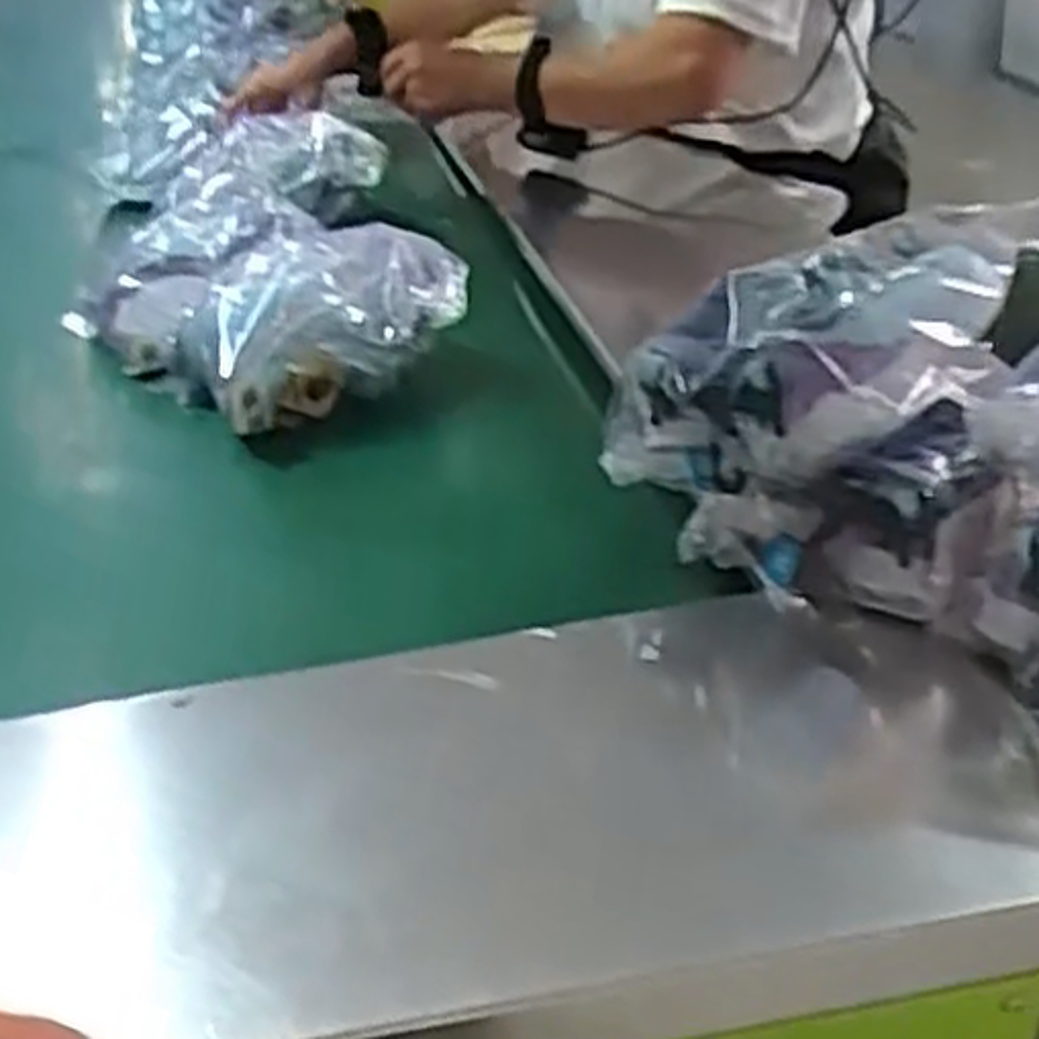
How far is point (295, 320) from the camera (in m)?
0.980
